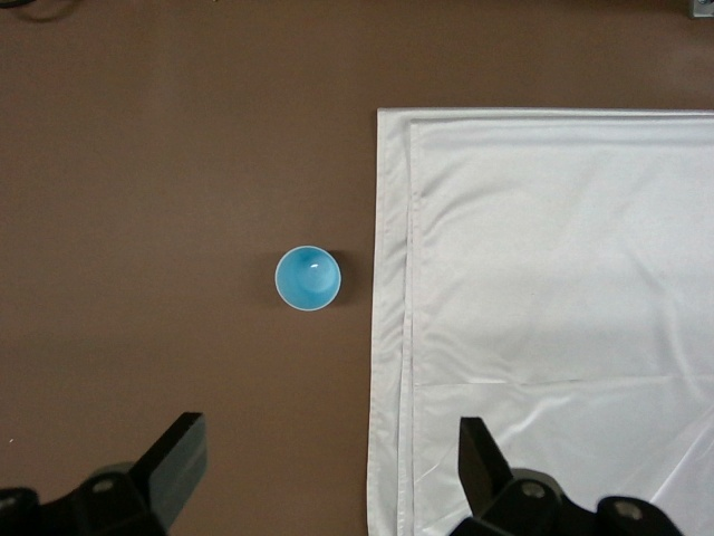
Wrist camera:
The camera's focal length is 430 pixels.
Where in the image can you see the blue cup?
<307, 279>
